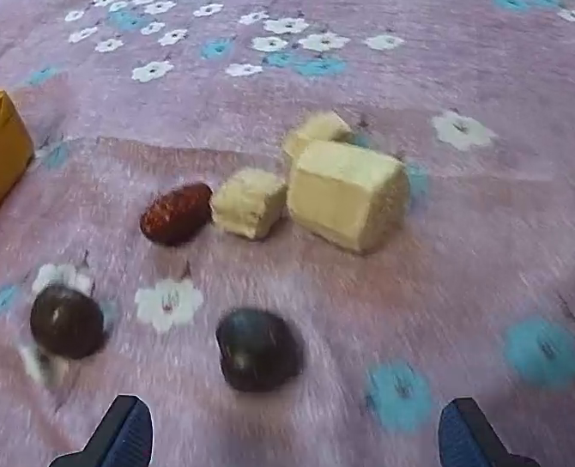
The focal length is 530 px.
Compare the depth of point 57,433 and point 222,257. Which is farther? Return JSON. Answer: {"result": "point 222,257"}
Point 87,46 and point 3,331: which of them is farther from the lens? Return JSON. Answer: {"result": "point 87,46"}
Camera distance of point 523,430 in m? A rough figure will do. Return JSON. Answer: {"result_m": 0.13}
